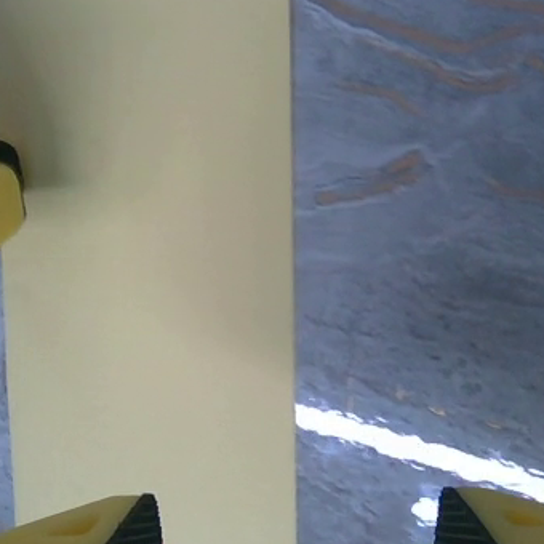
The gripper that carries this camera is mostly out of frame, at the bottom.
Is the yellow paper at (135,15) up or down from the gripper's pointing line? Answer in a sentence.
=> You'd move up.
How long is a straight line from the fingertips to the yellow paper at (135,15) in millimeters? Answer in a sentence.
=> Distance is 115 millimetres.
